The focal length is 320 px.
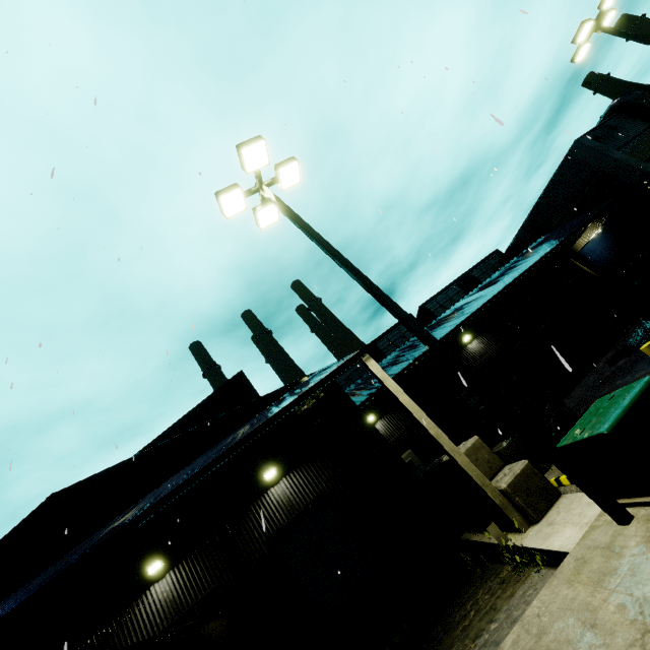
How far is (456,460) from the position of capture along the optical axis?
8.09 meters

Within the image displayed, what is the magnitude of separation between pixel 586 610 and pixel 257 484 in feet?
38.0

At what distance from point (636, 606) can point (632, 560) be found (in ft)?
2.41

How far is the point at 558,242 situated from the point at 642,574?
21354 mm

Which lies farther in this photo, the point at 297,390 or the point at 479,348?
the point at 479,348

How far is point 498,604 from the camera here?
6.75 metres

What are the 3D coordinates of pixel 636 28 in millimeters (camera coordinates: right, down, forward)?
(48519, -46145, 50656)

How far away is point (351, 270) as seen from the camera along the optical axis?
7008 mm

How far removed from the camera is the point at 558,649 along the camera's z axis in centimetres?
371

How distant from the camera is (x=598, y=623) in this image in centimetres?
359

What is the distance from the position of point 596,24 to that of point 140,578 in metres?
28.4

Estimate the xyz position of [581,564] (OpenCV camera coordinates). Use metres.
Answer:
(3.62, 3.38, 4.59)

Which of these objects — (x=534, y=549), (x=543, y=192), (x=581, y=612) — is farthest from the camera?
(x=543, y=192)

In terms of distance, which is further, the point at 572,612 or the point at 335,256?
the point at 335,256

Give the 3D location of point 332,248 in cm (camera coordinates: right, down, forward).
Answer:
(17, -174, 736)

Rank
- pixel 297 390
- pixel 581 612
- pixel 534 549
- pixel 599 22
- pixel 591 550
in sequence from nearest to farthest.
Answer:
1. pixel 581 612
2. pixel 591 550
3. pixel 534 549
4. pixel 297 390
5. pixel 599 22

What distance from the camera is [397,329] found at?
1085 inches

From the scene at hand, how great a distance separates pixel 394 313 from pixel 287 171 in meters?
5.15

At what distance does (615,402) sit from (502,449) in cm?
512

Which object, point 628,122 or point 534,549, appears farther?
point 628,122

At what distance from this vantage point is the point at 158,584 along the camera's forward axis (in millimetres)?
11727

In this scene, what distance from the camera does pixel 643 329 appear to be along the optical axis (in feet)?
46.5

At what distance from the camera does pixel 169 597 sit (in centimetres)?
1152
